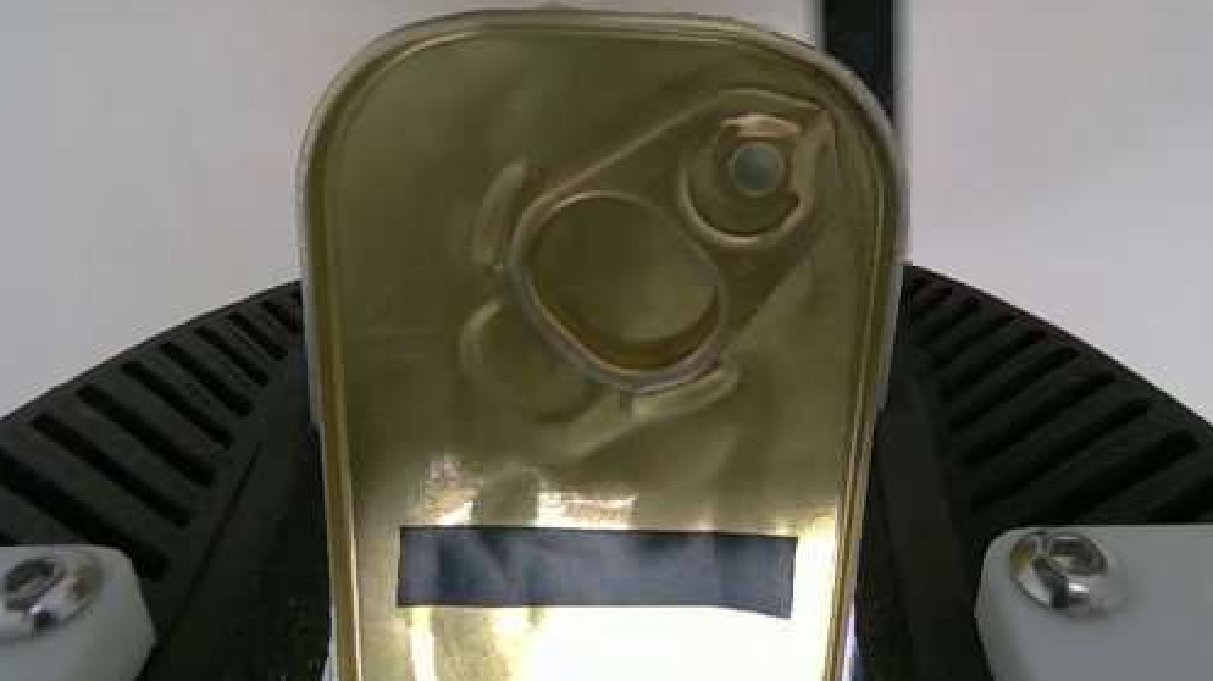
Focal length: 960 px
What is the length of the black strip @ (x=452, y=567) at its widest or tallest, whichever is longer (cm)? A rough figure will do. 4
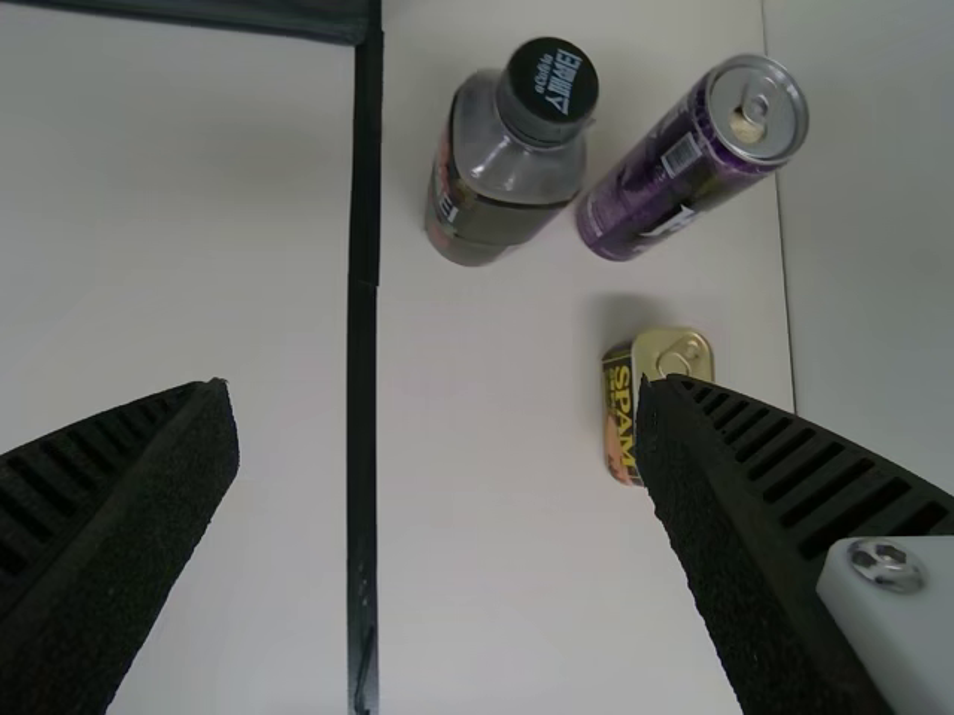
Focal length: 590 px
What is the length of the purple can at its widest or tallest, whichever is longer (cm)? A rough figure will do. 16
